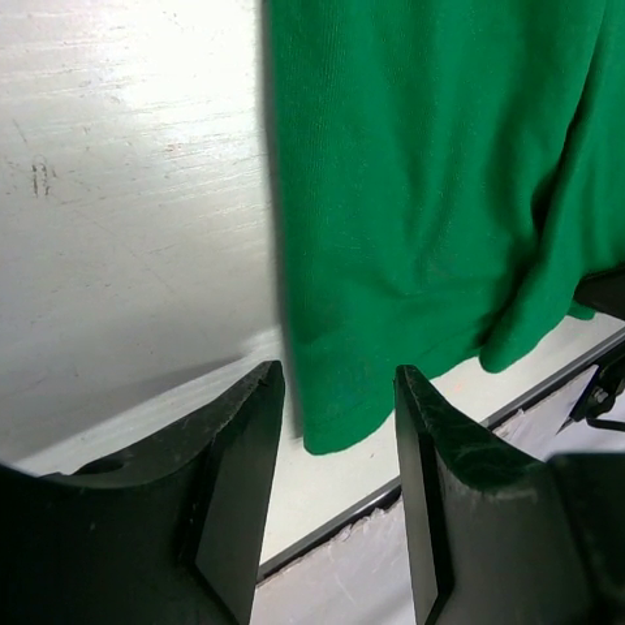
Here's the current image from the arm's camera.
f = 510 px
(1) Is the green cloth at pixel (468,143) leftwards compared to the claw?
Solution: no
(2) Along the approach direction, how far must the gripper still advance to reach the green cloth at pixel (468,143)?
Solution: 6.5 centimetres ahead.
